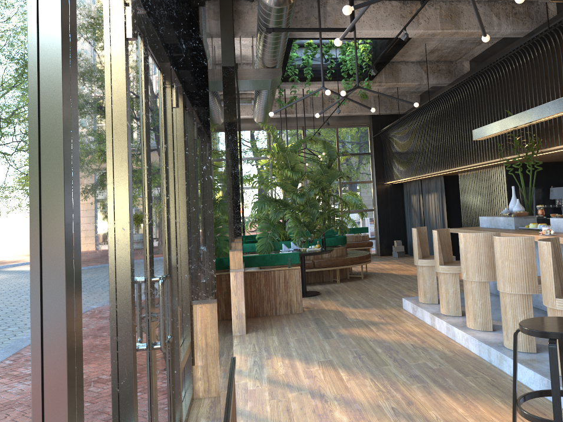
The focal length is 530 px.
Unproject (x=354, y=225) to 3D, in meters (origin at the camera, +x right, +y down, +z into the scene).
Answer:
(2.09, 0.41, 14.93)

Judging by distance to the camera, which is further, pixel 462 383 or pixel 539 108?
pixel 539 108

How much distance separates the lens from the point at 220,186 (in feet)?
6.59

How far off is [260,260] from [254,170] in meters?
7.45

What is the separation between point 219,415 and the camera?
1559 mm

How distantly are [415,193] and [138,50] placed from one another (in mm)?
12594

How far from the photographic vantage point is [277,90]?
13007 mm

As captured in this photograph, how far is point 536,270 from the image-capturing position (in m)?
4.25

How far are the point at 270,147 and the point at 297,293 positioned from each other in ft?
25.5

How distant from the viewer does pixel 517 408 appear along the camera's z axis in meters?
3.07

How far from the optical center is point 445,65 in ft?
35.3

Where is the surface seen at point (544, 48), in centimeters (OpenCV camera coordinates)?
(336, -208, 629)

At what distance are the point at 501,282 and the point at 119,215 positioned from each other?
381 centimetres

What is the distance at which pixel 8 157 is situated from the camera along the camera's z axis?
128cm

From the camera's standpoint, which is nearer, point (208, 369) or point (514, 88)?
point (208, 369)

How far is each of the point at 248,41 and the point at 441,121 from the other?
13.4 feet

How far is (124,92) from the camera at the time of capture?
1.54 metres

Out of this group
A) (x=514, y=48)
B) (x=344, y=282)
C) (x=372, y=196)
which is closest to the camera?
(x=514, y=48)

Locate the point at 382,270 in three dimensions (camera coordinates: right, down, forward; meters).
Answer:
(2.22, 1.32, 11.55)

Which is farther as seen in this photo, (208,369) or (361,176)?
(361,176)

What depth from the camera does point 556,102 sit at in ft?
17.1

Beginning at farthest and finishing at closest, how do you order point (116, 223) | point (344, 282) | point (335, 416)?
point (344, 282) → point (335, 416) → point (116, 223)

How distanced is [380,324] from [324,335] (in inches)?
31.0
